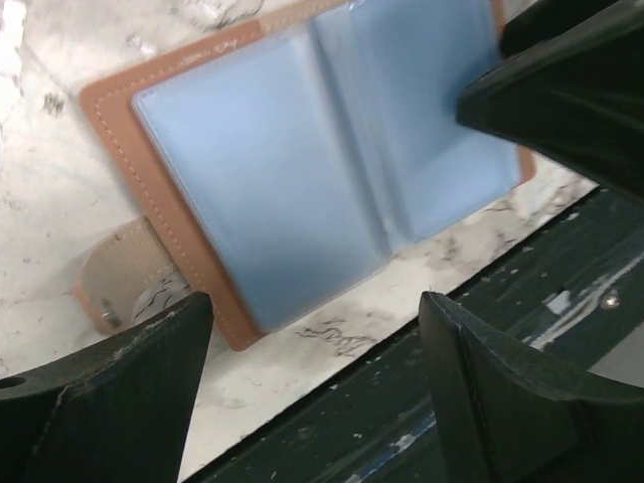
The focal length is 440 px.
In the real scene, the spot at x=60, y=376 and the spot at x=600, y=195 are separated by 26.6 cm, point to point.
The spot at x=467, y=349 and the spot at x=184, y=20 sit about 12.4 cm from each other.
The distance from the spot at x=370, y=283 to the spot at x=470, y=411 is 9.8 cm.
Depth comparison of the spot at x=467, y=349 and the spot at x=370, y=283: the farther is the spot at x=370, y=283.
